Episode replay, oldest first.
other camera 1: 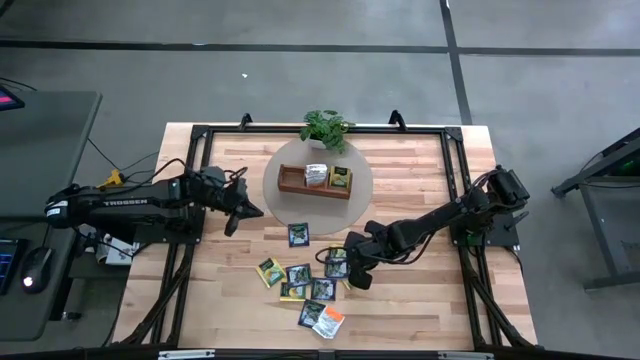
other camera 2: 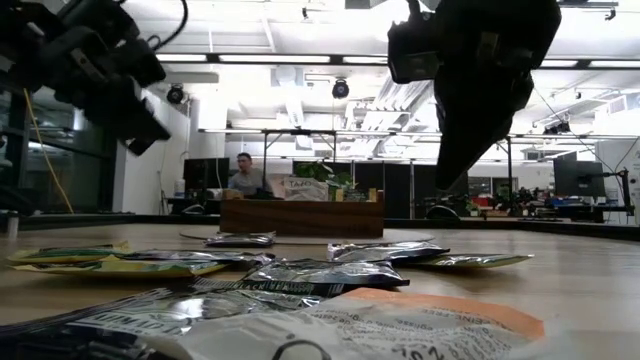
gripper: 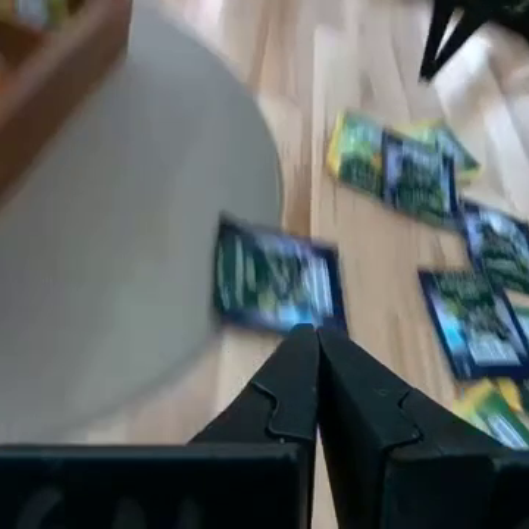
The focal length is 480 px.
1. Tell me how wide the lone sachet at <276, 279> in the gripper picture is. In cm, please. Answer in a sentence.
I'd say 7.2 centimeters.
